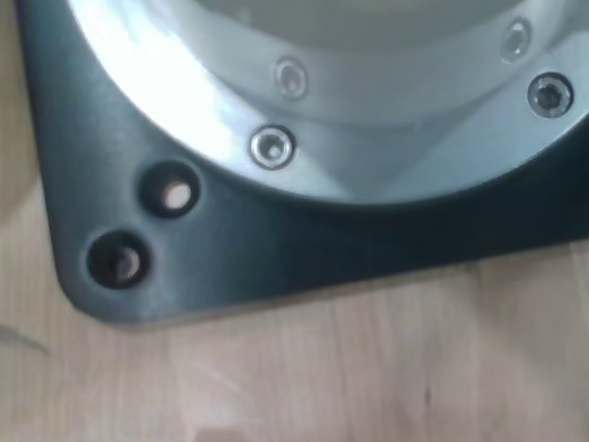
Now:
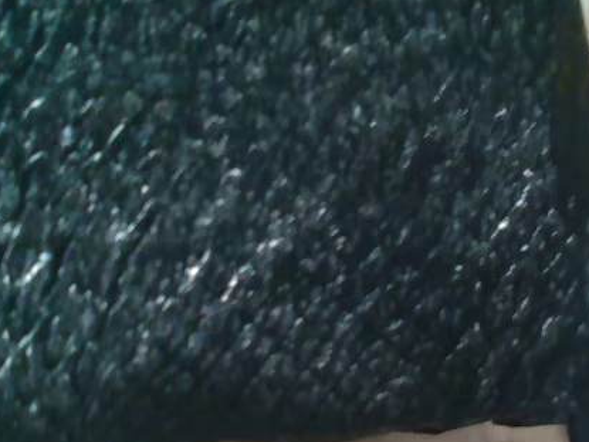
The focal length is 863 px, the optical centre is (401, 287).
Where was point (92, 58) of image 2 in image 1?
out of view
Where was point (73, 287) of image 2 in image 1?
out of view
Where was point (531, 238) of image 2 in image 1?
out of view
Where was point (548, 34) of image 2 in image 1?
out of view
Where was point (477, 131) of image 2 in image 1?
out of view
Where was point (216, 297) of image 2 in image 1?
out of view
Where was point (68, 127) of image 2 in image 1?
out of view
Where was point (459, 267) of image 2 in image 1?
out of view
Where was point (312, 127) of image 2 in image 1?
out of view
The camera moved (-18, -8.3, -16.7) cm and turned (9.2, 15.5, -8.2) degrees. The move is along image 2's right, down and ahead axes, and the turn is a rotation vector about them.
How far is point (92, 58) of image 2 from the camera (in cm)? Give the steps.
In image 1: out of view, so can't triangulate
Depth by eye ≈ 20.1 cm
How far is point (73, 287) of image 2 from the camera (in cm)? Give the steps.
In image 1: out of view, so can't triangulate
Depth by eye ≈ 18.6 cm
